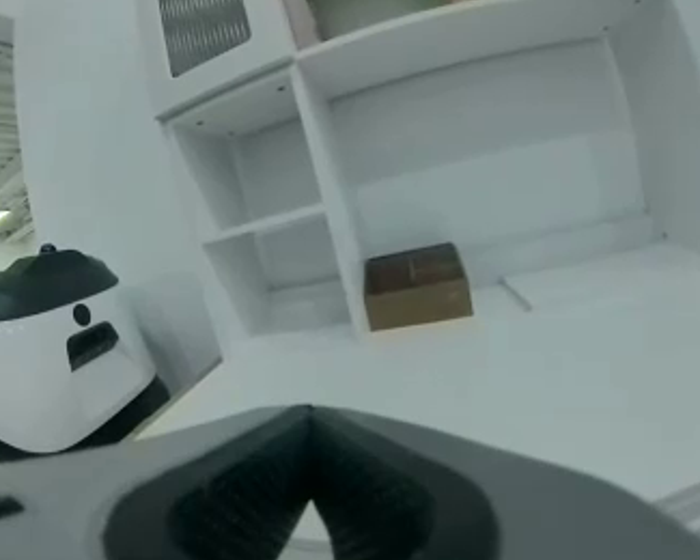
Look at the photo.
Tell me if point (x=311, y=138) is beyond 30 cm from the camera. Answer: yes
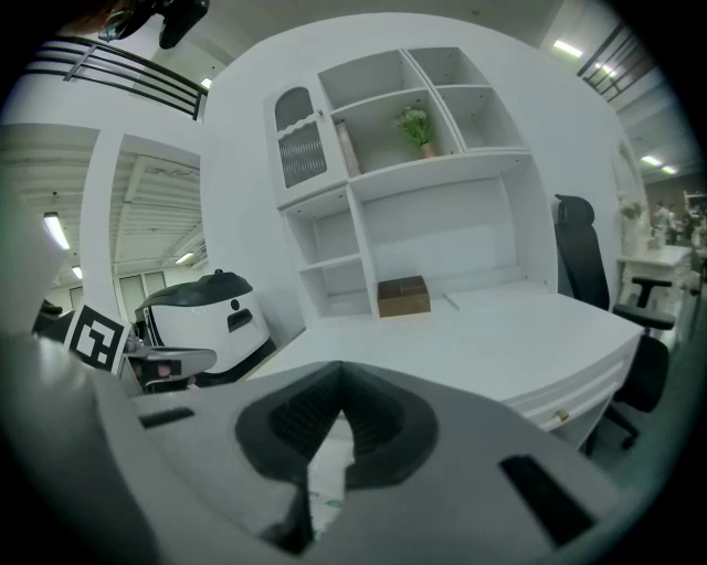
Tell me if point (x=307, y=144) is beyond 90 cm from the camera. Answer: no
